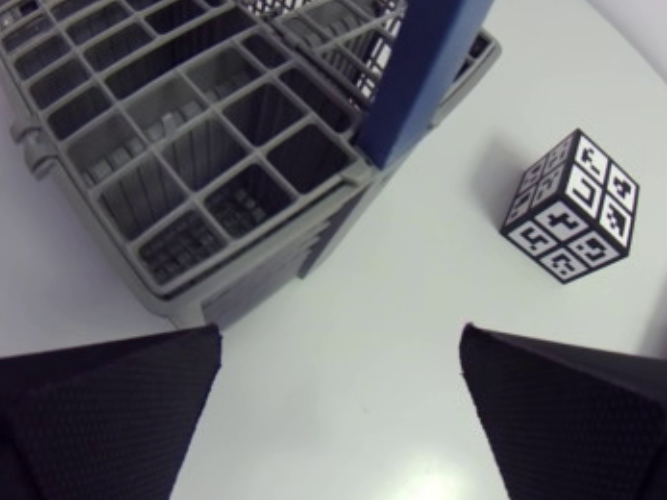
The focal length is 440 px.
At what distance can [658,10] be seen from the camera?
1.210 ft

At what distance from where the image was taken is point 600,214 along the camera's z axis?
209 millimetres

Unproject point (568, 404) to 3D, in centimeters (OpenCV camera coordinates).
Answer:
(4.0, 2.7, 6.4)

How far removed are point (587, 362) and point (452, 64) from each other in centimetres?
6.7

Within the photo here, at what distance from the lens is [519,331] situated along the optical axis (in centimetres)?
24.1

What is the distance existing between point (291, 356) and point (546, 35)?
0.38 metres

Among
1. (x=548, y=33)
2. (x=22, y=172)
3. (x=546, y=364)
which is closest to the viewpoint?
(x=546, y=364)

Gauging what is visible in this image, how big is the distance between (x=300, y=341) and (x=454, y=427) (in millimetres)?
94

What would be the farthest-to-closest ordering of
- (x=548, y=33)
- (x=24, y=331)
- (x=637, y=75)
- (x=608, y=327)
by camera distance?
(x=637, y=75), (x=548, y=33), (x=608, y=327), (x=24, y=331)

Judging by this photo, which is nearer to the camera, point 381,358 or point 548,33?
point 381,358

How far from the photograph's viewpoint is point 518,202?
25.9cm

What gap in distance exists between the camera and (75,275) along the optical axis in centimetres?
19.2

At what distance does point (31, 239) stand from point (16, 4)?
0.13 metres

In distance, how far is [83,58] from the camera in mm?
103

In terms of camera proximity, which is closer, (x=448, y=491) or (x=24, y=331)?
(x=24, y=331)

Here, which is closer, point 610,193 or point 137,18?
point 137,18

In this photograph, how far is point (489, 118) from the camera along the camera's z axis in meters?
0.29

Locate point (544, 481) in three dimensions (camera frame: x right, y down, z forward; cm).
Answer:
(3.9, 4.4, 6.7)

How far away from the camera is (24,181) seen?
0.648ft

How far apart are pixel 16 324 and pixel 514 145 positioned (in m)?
0.33

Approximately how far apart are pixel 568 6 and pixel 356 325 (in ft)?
1.46

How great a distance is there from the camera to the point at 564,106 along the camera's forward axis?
1.059ft

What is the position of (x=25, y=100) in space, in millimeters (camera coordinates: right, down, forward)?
(-87, -40, 95)
